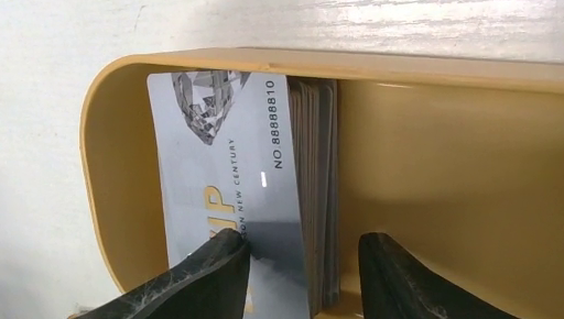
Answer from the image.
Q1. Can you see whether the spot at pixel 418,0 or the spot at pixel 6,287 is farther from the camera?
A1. Looking at the spot at pixel 418,0 and the spot at pixel 6,287, the one further back is the spot at pixel 6,287.

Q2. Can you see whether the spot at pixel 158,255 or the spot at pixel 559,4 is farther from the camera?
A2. Looking at the spot at pixel 158,255 and the spot at pixel 559,4, the one further back is the spot at pixel 158,255.

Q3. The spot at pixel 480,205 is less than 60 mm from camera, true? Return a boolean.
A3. false

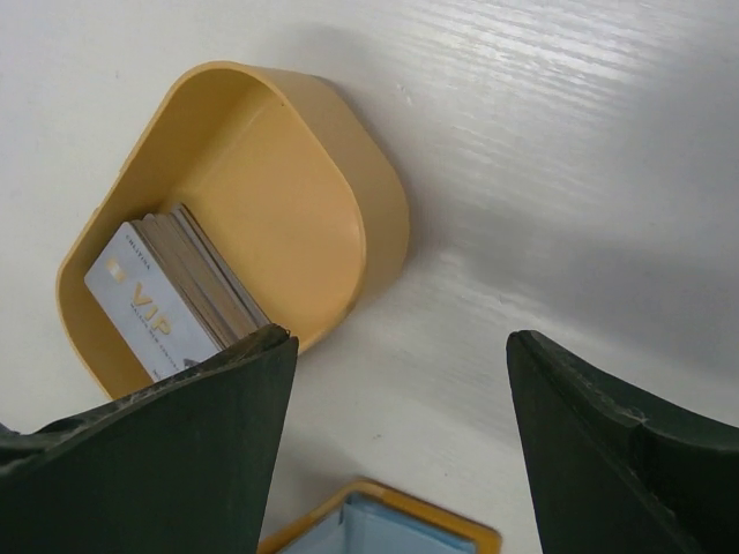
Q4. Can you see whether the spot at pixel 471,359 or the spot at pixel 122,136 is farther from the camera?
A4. Looking at the spot at pixel 471,359 and the spot at pixel 122,136, the one further back is the spot at pixel 122,136.

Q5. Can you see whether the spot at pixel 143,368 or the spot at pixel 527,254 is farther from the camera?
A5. Looking at the spot at pixel 143,368 and the spot at pixel 527,254, the one further back is the spot at pixel 143,368.

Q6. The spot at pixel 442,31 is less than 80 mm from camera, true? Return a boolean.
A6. false

